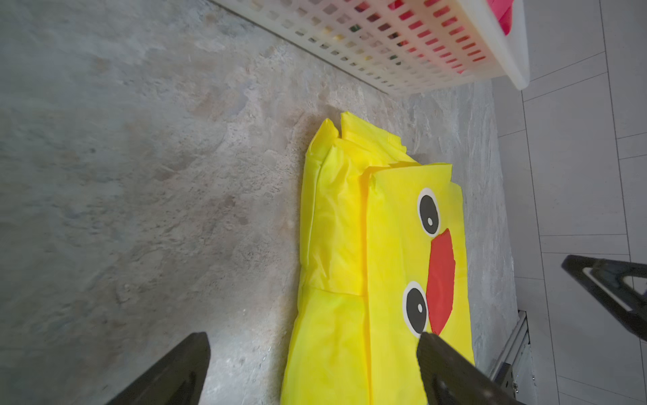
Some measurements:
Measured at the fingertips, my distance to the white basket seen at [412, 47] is 7.0 in.
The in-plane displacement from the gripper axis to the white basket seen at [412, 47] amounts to 2.6 in to the right and 4.4 in up.
